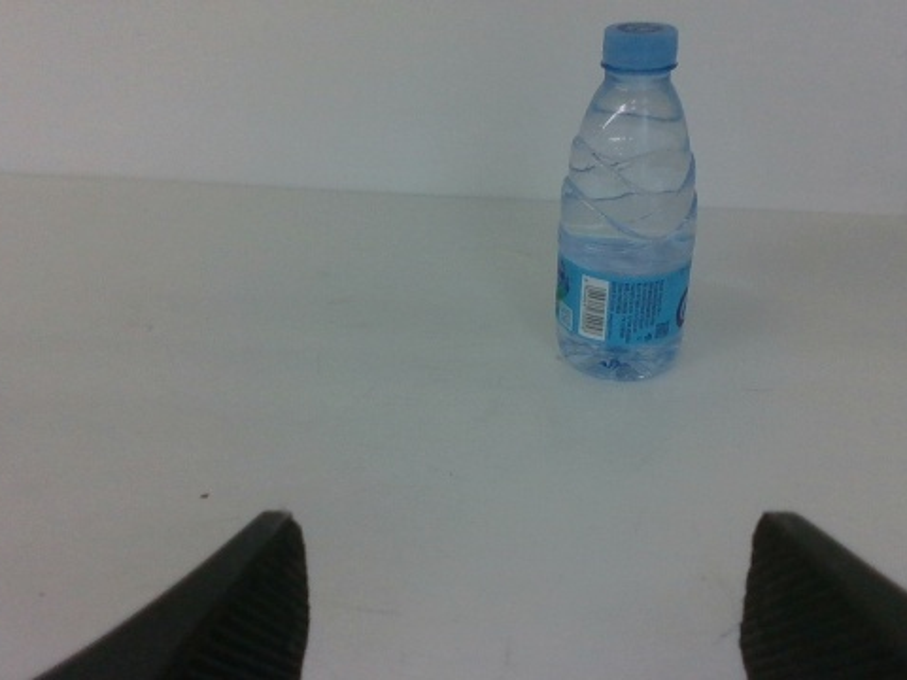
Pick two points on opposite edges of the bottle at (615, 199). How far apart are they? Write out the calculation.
Physical span: about 6.1 cm
Endpoints: (562, 196), (696, 205)
Apparent span = sqrt((696 - 562)^2 + (205 - 196)^2) = 134 px
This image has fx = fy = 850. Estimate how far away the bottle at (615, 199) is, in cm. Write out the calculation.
Distance = focal length * physical span / apparent span = 850 * 6.1 / 134 = 38.7 cm
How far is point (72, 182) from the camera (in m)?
0.672
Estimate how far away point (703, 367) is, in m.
0.439
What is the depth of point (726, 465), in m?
0.370
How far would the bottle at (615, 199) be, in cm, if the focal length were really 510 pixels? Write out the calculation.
Distance = focal length * physical span / apparent span = 510 * 6.1 / 134 = 23.2 cm
